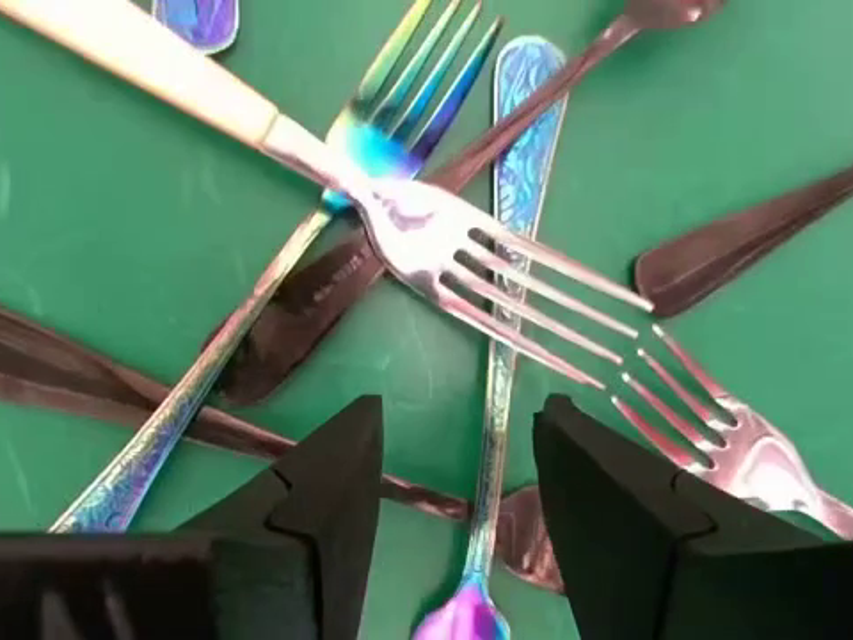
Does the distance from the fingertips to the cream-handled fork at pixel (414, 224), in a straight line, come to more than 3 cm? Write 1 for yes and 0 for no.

1

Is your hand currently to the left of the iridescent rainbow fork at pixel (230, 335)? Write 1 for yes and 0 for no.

0

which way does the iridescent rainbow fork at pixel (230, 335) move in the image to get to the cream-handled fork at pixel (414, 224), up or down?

up

